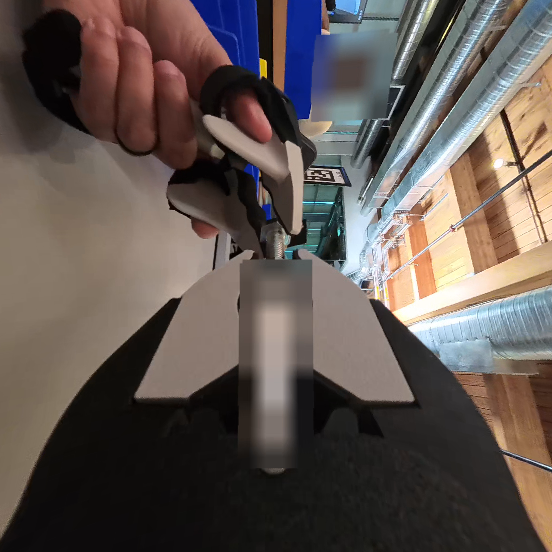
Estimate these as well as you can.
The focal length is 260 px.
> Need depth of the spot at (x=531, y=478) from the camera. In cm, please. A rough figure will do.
248 centimetres.
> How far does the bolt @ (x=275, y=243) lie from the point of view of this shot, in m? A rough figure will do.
0.14 metres.
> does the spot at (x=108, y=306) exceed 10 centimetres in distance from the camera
Yep.
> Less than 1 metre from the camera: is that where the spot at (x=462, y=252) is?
Nope.
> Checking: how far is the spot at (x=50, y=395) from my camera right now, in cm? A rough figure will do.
17 centimetres.
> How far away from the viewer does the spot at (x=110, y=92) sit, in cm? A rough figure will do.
13 centimetres.
